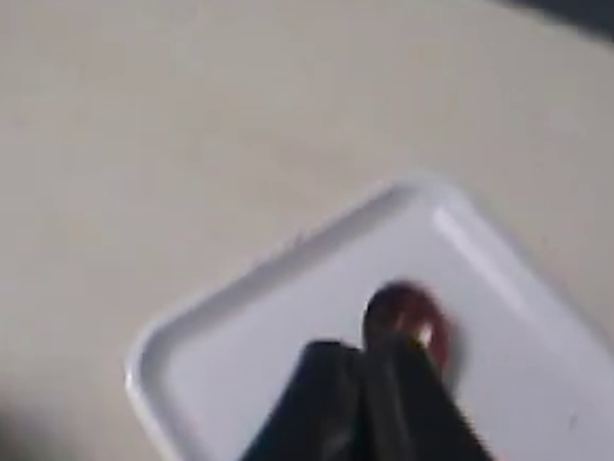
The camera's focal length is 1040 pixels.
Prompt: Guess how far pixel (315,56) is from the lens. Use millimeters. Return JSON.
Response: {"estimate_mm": 616}

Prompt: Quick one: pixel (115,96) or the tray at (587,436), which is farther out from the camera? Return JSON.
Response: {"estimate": "pixel (115,96)"}

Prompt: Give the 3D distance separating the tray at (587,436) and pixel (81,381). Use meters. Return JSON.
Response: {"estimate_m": 0.23}

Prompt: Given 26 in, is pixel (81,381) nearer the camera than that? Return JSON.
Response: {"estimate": true}

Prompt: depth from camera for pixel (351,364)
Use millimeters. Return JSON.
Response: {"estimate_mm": 108}

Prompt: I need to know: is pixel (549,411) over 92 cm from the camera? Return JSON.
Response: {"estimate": false}

